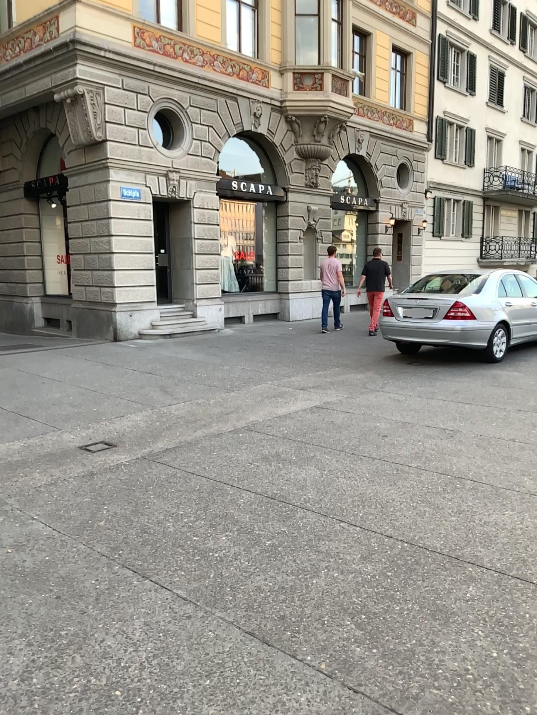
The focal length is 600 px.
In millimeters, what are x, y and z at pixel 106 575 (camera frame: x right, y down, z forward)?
(-791, 1067, 2891)

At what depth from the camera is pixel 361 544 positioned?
315 cm

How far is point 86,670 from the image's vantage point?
222 centimetres

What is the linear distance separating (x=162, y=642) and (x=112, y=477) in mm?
2006

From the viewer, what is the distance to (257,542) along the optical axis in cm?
320

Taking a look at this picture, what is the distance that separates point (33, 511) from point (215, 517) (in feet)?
3.75

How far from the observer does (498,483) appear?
3945 mm

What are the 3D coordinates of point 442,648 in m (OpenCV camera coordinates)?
(0.66, 1.12, 2.29)

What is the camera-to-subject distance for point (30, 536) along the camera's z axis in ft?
11.0

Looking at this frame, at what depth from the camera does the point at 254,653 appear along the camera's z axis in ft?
7.48

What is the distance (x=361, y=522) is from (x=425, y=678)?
1316 millimetres

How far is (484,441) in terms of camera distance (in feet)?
15.9

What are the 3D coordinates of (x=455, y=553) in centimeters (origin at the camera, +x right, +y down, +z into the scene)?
(95, 100, 303)

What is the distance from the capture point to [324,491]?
3916 mm

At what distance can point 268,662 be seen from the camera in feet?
7.32
